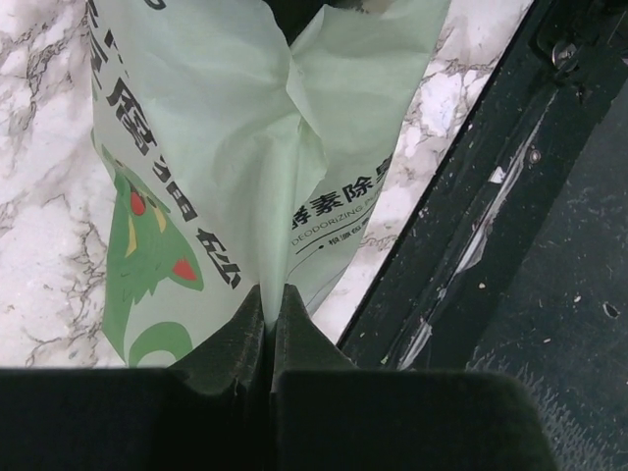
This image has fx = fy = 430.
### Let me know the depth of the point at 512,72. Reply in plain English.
The point at 512,72 lies at roughly 406mm from the camera.

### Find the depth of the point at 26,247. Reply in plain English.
From the viewpoint of this photo, the point at 26,247 is 296mm away.

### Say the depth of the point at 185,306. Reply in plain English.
The photo places the point at 185,306 at a depth of 186mm.

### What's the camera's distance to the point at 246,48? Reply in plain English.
From the viewpoint of this photo, the point at 246,48 is 111mm away.

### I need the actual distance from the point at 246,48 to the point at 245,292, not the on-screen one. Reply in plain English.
The distance of the point at 246,48 from the point at 245,292 is about 79mm.

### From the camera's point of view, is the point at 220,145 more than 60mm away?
Yep.

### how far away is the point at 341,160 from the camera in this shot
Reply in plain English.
Looking through the camera, the point at 341,160 is about 139mm away.

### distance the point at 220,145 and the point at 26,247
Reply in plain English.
The point at 220,145 and the point at 26,247 sit about 252mm from each other.

